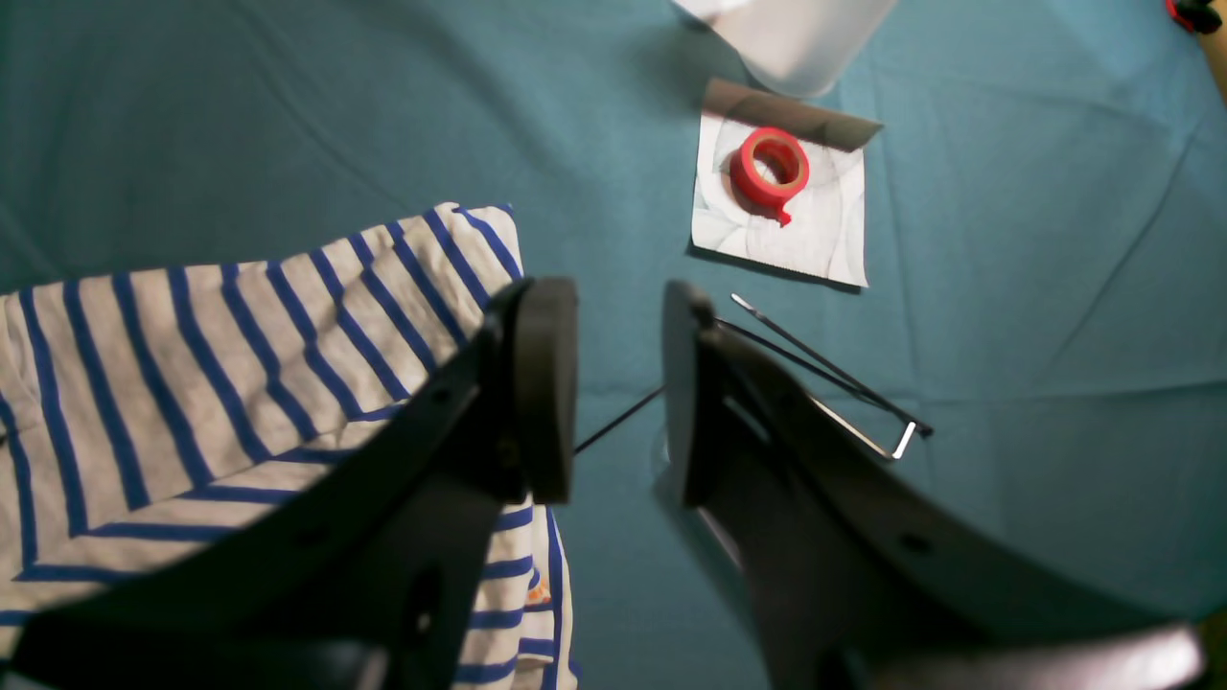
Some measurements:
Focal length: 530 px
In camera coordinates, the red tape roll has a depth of 330 mm.
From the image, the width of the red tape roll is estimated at 45 mm.
